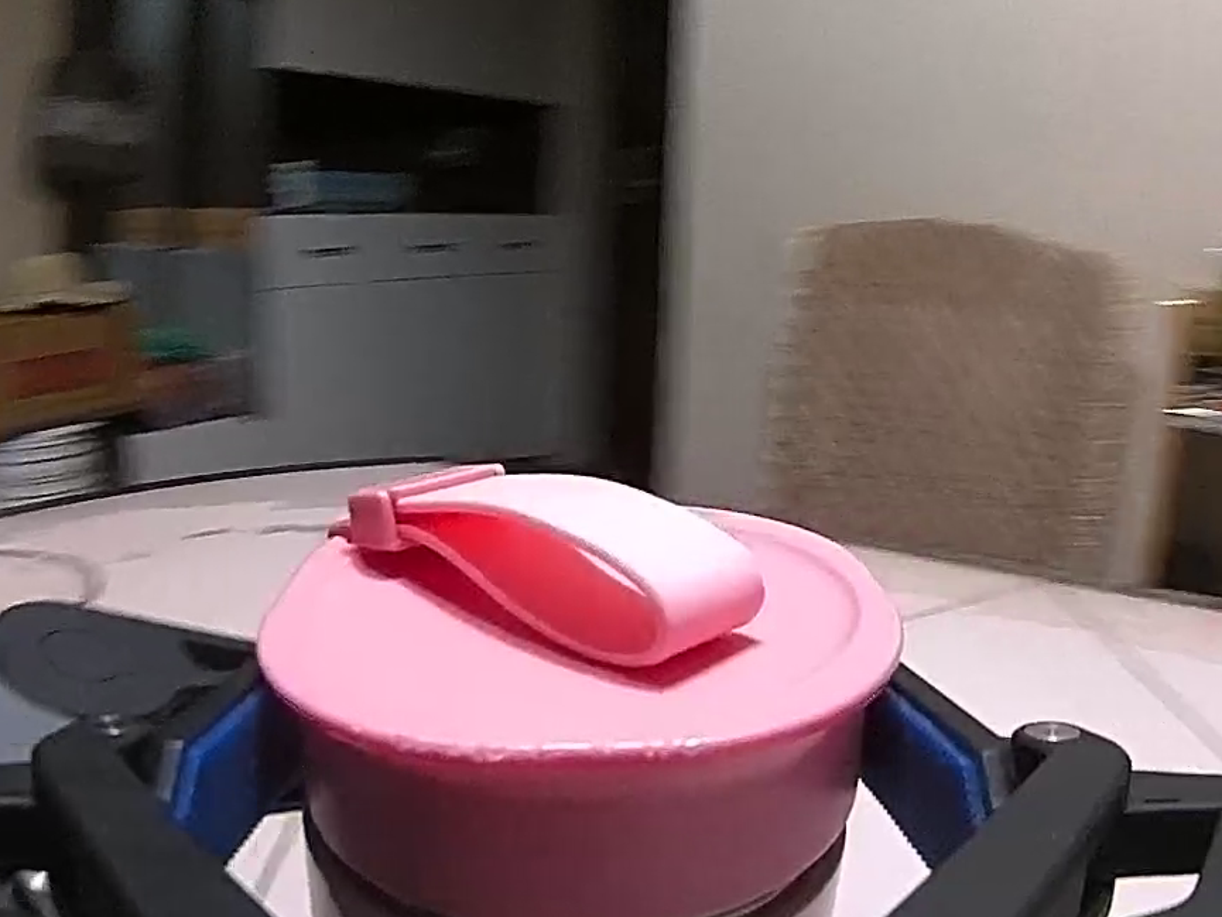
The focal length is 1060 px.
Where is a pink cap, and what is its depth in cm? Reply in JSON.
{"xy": [575, 722], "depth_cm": 10.6}
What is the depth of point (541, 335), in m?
3.250
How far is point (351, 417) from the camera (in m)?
2.646
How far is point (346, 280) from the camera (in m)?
2.583
